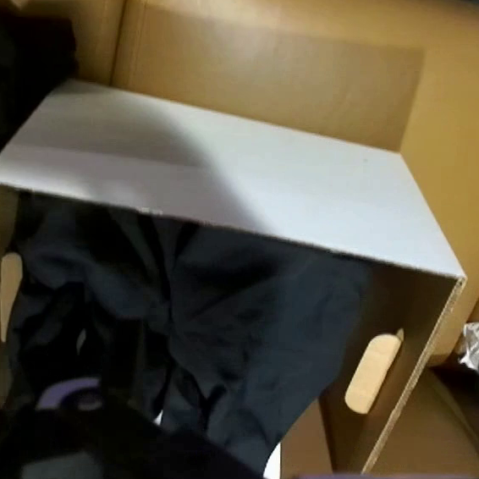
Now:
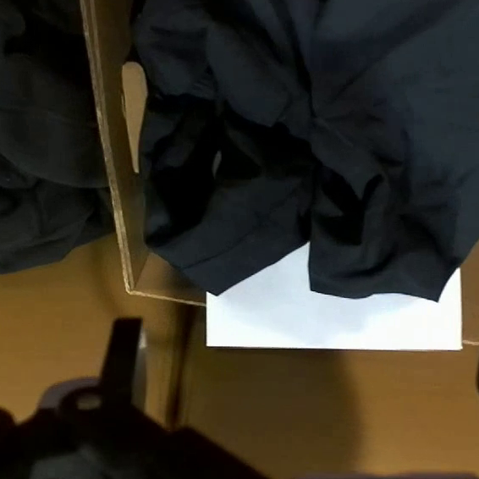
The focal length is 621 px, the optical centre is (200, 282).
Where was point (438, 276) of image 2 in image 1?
[264, 454]
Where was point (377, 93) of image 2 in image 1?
[225, 321]
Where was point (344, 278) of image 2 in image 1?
hidden
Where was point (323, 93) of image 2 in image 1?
[181, 310]
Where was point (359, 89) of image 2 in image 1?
[211, 315]
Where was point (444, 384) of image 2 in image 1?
out of view
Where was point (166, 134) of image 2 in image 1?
[36, 313]
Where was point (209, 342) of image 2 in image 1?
out of view
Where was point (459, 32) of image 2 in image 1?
[289, 281]
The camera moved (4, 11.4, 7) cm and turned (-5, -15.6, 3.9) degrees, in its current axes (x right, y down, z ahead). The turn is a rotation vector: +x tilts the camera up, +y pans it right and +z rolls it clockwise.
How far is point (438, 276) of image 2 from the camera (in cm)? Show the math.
Match in image 1: (264, 454)
Lens distortion: small
Without the rotation = (264, 454) rotated by (5, 15.6, -3.9) degrees = (452, 396)
Shift in y = 396 - 276 = 120 px
Pixels from centre = 396 - 282 = 114 px
Depth = (focal length * move down - pixels from centre * move ahead) / shift = (621 * 11.4 - 114 * 7) / 120 = (7079.4 - 798) / 120 = 6281.4 / 120 = 52.3 cm
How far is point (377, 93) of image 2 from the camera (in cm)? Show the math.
Match in image 1: (225, 321)
Lens distortion: small
Without the rotation = (225, 321) rotated by (5, 15.6, -3.9) degrees = (401, 259)
Shift in y = 259 - 93 = 166 px
Pixels from centre = 259 - 282 = -23 px
Depth = (focal length * move down - pixels from centre * move ahead) / shift = (621 * 11.4 - (-23) * 7) / 166 = (7079.4 - (-161)) / 166 = 7240.4 / 166 = 43.6 cm
